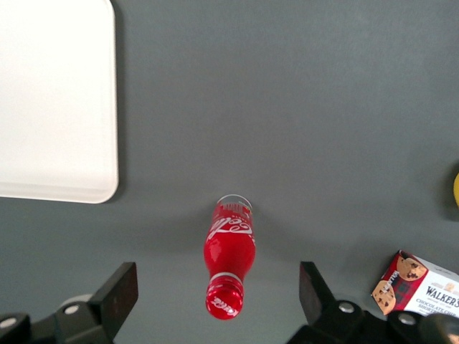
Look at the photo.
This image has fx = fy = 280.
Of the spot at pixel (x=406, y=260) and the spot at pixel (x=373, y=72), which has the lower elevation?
The spot at pixel (x=373, y=72)
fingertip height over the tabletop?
22.1 cm
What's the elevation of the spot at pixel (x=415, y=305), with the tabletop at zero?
4.1 cm
